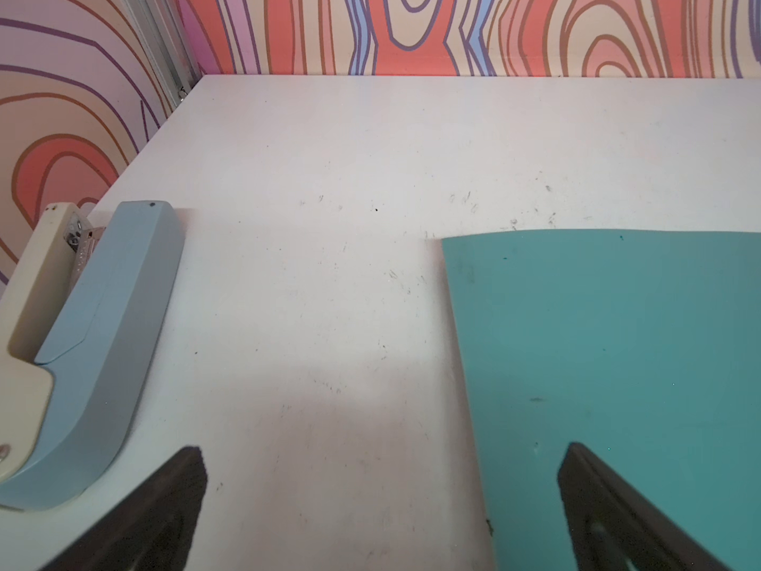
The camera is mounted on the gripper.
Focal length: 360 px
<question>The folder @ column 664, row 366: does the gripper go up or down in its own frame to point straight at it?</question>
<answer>Down</answer>
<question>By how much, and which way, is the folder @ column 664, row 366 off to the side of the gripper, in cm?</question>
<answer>Right by 14.2 centimetres</answer>
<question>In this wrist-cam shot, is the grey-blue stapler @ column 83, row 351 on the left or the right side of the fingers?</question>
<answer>Left</answer>
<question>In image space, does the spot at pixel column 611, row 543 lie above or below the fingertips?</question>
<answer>Below</answer>
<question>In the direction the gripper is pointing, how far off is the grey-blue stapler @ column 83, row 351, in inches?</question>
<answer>Approximately 2.4 inches</answer>
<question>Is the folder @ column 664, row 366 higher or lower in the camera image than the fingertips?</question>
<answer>Higher</answer>
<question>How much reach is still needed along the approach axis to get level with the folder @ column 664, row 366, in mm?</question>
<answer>Approximately 71 millimetres</answer>
